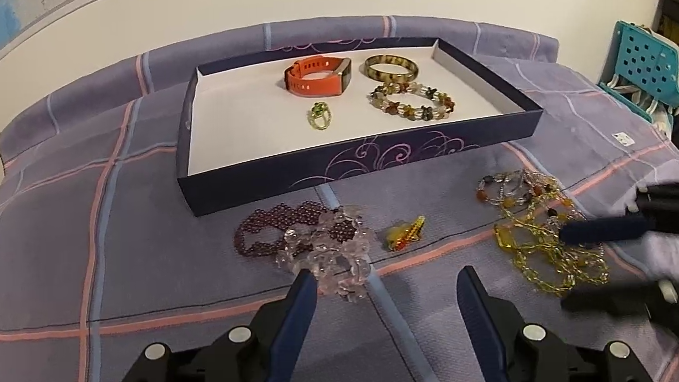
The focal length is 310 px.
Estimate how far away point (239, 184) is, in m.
0.164
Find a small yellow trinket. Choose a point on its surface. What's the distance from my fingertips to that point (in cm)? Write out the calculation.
Where the fingertips would meet: pixel (385, 276), depth ≈ 13.1 cm
Small yellow trinket: pixel (398, 235), depth ≈ 16.0 cm
Forward = object depth - fingertip depth = 16.0 - 13.1 = 2.9 cm
Right of the fingertips ≈ 0.7 cm
Down from the fingertips ≈ -1.4 cm
Straight-line distance = √(forward² + right² + down²) = √(2.9² + 0.7² + (-1.4)²) = 3.3 cm
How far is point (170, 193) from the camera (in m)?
0.171
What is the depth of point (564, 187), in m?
0.222
